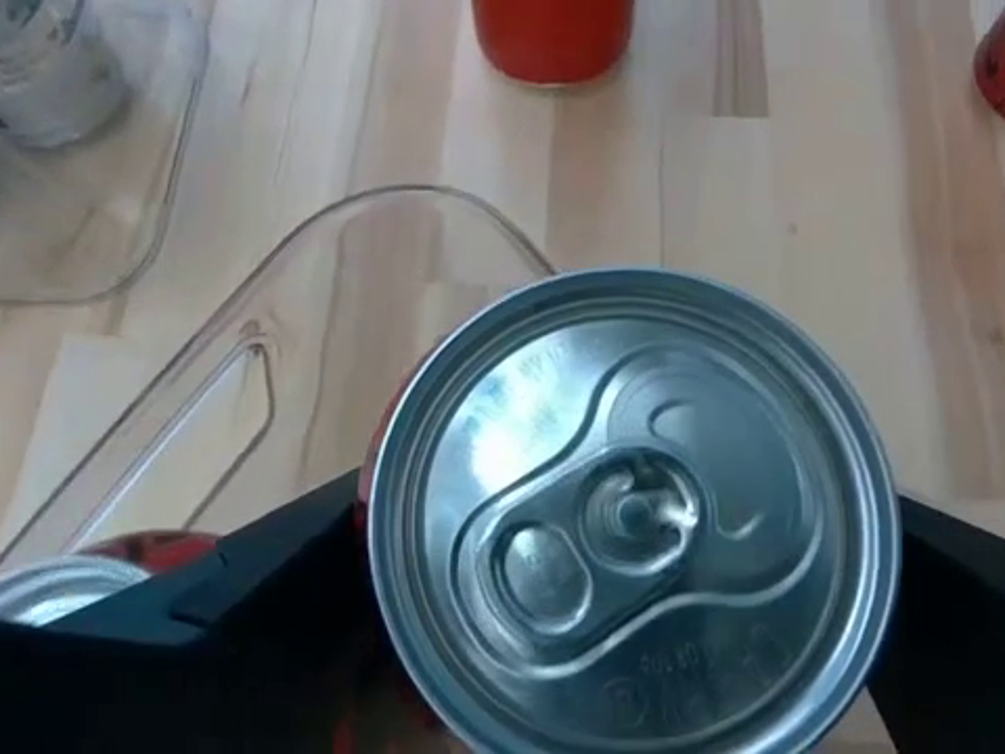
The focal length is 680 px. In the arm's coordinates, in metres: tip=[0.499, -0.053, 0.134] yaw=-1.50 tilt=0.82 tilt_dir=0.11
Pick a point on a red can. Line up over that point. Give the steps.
Red can: pixel (629, 533)
Going straight down, the gripper lands at: (603, 501)
Error right in the image ≈ 0.002 m
Error up in the image ≈ -0.012 m
Image right, in the arm's axes = (cos(yaw), sin(yaw)) = (cos(-1.50), sin(-1.50)) = (0.071, -0.997)
Image up, in the arm's axes = (-sin(yaw), cos(yaw)) = (0.997, 0.071)
Move = error right * image right + error up * image up = 0.002 * (0.071, -0.997) + (-0.012) * (0.997, 0.071) = (-0.012, -0.003) m
Target = tip + move = (0.499, -0.053) + (-0.012, -0.003) = (0.487, -0.056) m
Length of the move = sqrt((-0.012)^2 + (-0.003)^2) = 0.012 m
Lined up before moving (within 0.02 m)? 0.012 < 0.02, so yes
